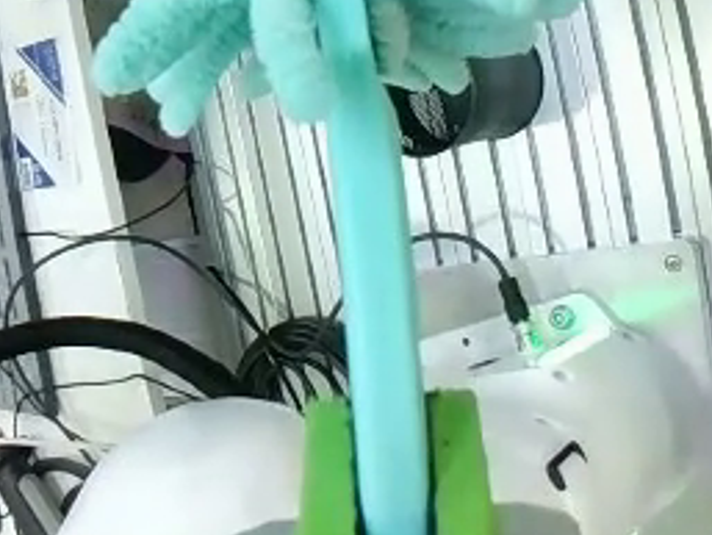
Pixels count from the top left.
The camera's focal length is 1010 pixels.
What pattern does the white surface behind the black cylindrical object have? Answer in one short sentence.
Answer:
It has a pattern of parallel dark stripes or grooves.
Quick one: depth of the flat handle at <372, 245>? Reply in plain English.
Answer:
The camera is separated from the flat handle at <372, 245> by 122 mm.
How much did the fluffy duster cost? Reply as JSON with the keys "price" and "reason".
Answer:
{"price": null, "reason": "I can't tell what it cost from the photo."}
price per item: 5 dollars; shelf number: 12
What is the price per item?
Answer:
5 dollars
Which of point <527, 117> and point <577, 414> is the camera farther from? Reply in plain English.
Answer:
Of point <527, 117> and point <577, 414>, the one farther from the camera is point <527, 117>.
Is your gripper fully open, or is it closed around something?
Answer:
Closed around something
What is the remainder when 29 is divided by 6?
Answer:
It's 5
